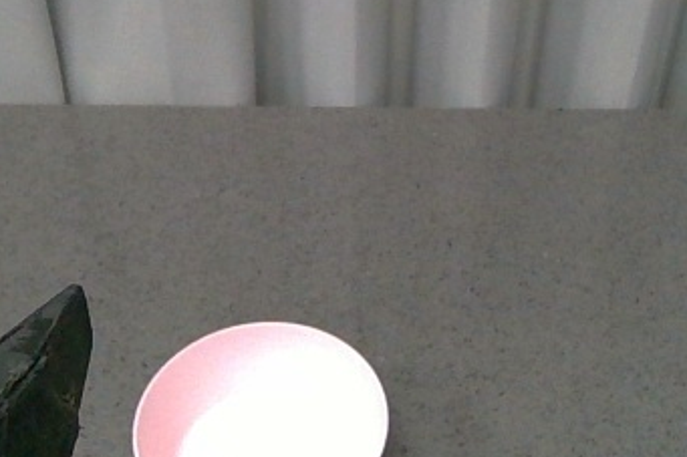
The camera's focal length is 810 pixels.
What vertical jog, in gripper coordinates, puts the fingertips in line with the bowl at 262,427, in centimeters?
down 28.8 cm
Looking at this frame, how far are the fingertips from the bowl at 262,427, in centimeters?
around 36.3 cm
